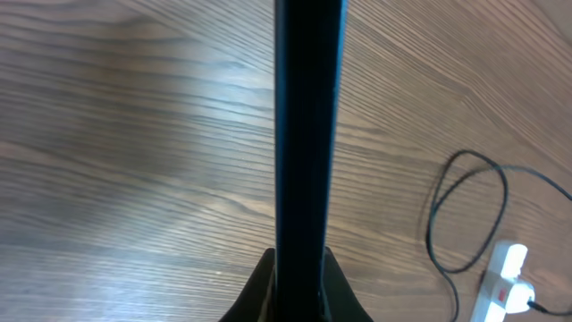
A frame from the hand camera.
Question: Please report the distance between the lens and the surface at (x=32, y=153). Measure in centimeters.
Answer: Looks like 21.5 cm.

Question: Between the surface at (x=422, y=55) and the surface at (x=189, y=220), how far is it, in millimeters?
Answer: Straight line: 322 mm.

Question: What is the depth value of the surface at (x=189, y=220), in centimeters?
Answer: The surface at (x=189, y=220) sits about 27.5 cm away.

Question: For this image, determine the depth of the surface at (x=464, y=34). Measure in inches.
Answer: It's roughly 14.5 in from the lens.

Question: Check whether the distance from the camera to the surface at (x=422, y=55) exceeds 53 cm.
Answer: No

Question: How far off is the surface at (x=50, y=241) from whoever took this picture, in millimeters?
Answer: 232 mm or so.

